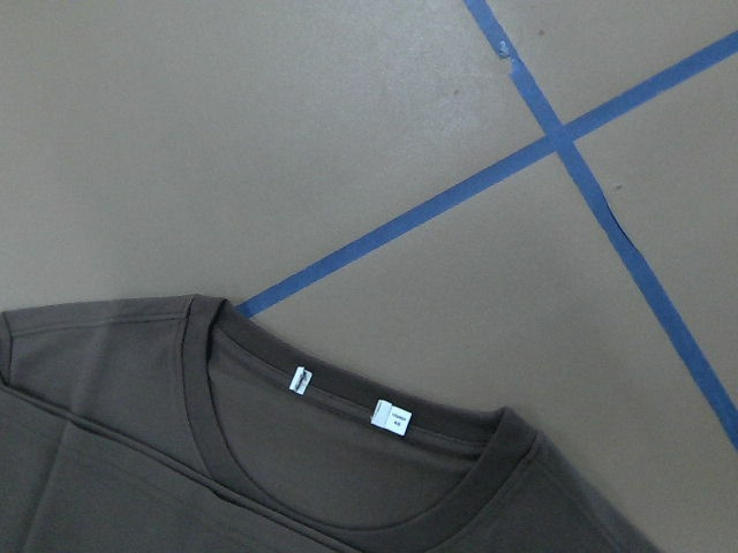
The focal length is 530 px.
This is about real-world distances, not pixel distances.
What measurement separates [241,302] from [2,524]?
20.3 cm

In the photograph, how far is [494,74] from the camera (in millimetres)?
294

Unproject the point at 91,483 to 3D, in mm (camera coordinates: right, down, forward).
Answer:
(-165, 123, 314)

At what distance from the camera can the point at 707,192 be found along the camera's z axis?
0.26 metres

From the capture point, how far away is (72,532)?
313 millimetres

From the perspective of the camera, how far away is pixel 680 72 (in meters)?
0.27

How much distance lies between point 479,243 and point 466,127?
6.5 cm

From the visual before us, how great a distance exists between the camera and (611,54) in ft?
0.92

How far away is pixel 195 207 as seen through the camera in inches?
12.71

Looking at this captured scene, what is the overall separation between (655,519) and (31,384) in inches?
14.12

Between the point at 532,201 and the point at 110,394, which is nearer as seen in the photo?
the point at 532,201

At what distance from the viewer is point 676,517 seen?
25.0cm

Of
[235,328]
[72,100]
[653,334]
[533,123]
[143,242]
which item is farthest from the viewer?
[72,100]

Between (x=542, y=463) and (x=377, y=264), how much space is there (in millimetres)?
132

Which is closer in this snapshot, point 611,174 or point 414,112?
point 611,174

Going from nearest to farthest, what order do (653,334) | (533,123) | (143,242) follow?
1. (653,334)
2. (533,123)
3. (143,242)

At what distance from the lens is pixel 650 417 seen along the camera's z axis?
0.26 meters

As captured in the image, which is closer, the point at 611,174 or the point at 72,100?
the point at 611,174

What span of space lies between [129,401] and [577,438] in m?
0.25

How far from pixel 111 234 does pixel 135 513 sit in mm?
167

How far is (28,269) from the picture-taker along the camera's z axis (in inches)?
13.51

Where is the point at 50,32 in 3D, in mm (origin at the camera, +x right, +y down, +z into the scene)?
(-219, -166, 363)

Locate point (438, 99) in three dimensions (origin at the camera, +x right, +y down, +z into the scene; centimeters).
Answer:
(3.8, -9.8, 29.9)
